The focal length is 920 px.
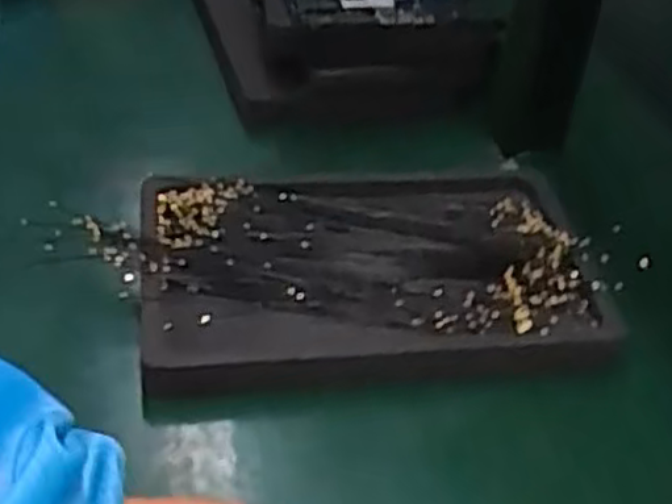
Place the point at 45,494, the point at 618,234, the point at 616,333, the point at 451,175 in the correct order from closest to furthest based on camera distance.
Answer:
the point at 45,494, the point at 616,333, the point at 618,234, the point at 451,175

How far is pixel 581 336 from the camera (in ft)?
1.519

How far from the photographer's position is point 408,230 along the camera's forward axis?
0.525 metres

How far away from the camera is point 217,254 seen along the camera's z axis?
1.650 ft

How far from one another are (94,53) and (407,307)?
1.749 feet

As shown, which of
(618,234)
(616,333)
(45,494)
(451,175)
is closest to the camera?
(45,494)

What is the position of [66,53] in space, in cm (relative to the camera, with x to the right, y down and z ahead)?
(-25.6, -18.9, 89.6)

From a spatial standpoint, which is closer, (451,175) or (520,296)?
(520,296)

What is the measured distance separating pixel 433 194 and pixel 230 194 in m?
0.121

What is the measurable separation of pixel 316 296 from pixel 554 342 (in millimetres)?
124

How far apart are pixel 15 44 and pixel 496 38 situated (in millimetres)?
490

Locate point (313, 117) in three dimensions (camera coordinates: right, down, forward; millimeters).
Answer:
(-15, -91, 628)

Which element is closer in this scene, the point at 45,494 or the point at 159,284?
the point at 45,494

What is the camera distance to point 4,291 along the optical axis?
1.607 ft

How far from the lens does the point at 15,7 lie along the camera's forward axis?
2.726 feet

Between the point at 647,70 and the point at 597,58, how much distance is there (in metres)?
0.066

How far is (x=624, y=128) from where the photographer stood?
0.656 metres

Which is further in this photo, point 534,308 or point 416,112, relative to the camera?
point 416,112

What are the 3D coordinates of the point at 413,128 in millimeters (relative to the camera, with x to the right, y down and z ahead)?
(53, -85, 633)

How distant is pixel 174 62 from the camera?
0.919 m

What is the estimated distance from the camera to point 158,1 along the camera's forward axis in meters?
0.852

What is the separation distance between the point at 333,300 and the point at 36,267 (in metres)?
0.158

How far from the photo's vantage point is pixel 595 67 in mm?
593
